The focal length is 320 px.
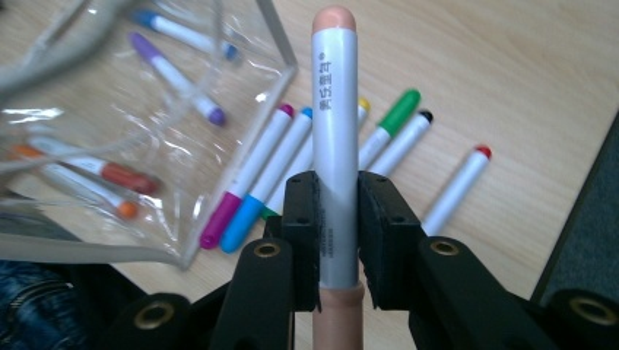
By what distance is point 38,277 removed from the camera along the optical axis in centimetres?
29.9

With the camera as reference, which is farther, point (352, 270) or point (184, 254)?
point (184, 254)

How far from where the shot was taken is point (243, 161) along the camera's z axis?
10.41 inches

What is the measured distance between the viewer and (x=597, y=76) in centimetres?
27.0

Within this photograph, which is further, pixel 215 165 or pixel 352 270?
pixel 215 165

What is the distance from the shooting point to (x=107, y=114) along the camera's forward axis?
29.2 cm

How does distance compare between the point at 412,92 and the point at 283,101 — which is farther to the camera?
the point at 283,101

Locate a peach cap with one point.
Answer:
[339, 318]

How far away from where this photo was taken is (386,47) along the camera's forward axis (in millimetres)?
292

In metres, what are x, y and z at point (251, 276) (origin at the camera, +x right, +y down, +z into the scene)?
(-0.011, 0.020, 0.064)

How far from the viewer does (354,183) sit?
113 millimetres

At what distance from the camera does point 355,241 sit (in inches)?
4.33

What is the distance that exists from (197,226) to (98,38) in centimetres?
22.3

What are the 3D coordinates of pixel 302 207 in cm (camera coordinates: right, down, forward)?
(-0.2, 0.9, 8.6)

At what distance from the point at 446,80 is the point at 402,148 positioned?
0.081 m

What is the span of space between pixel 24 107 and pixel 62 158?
0.273 feet

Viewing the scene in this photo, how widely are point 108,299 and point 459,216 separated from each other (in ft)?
1.116

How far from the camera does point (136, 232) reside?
26.3 centimetres
